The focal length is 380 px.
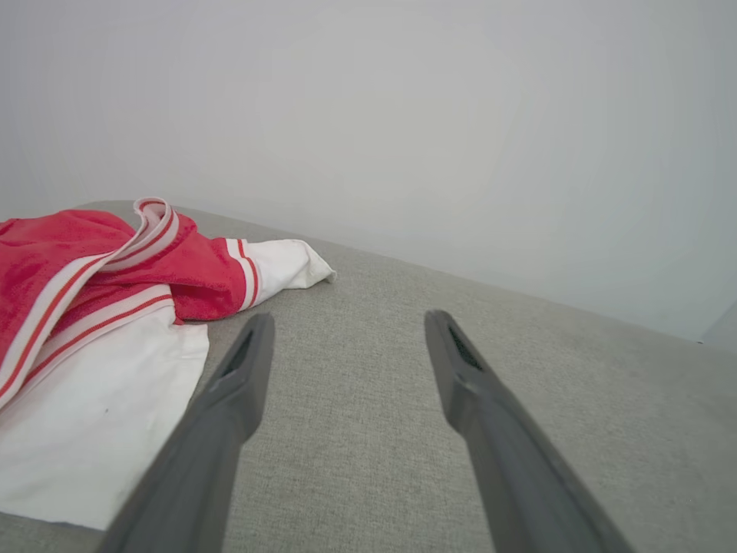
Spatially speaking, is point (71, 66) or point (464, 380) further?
point (71, 66)

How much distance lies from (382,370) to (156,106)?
1.570 ft

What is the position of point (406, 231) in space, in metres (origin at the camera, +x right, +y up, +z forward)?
(0.060, 0.072, 0.600)

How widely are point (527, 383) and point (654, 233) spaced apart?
0.458 m

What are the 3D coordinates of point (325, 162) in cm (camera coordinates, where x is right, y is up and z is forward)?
(-6.3, 16.6, 54.1)

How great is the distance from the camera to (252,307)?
1.029 feet

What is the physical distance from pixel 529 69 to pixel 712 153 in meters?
0.308

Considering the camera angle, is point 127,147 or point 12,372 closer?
point 12,372

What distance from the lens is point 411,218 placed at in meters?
0.588

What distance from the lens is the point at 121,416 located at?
21.3 centimetres

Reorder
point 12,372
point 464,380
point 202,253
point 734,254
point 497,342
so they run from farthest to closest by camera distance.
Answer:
point 734,254
point 497,342
point 202,253
point 12,372
point 464,380

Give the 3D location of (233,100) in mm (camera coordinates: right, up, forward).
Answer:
(-183, 240, 495)

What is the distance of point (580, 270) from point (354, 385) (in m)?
0.526

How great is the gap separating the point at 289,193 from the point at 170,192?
18.7 centimetres

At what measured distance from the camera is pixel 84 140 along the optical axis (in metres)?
0.519

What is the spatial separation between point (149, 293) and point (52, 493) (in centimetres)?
11.9

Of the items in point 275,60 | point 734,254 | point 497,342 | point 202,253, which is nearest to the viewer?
point 202,253

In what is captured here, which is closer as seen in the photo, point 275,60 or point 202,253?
point 202,253

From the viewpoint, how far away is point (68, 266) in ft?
0.676

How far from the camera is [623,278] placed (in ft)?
2.134

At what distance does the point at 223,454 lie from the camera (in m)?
0.071

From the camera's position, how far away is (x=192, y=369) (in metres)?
0.246

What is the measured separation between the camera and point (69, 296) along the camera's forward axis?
20.3 centimetres
